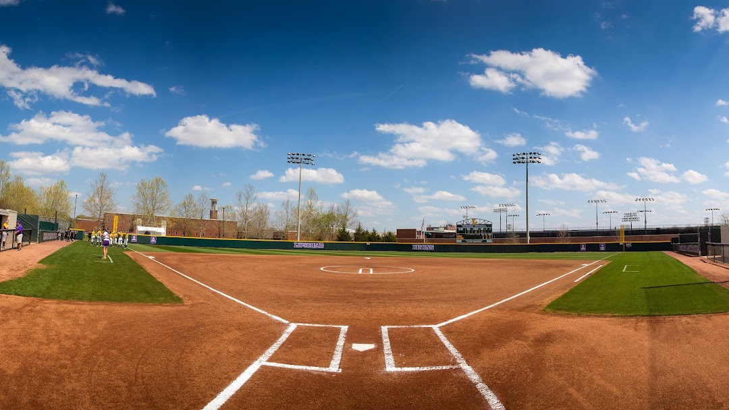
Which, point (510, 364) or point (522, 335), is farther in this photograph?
point (522, 335)

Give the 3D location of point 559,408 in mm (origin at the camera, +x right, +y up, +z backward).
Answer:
(2266, -2360, -4531)

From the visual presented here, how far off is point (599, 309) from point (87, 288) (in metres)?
14.9

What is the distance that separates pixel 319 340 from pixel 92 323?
484 centimetres

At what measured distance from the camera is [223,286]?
15016 millimetres

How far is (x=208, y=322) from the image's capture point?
8.70m

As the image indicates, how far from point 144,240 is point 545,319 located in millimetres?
62286

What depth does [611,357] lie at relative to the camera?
6.41m

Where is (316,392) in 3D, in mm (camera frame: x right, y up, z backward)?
(-611, -2370, -4945)

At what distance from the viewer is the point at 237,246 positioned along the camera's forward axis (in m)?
55.0

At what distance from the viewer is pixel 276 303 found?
37.6ft

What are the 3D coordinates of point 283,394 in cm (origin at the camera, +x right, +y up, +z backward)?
(-100, -235, -483)

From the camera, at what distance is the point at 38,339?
22.2ft

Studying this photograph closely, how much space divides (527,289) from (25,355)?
15155 millimetres

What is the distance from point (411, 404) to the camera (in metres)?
4.64

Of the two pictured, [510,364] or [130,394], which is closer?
[130,394]

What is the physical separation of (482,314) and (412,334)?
308 cm

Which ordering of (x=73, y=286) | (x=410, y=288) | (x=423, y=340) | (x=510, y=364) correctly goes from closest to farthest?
(x=510, y=364) → (x=423, y=340) → (x=73, y=286) → (x=410, y=288)

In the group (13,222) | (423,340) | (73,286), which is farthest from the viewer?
(13,222)

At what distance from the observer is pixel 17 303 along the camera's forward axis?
923cm

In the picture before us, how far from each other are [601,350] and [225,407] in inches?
241

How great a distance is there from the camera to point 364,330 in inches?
328
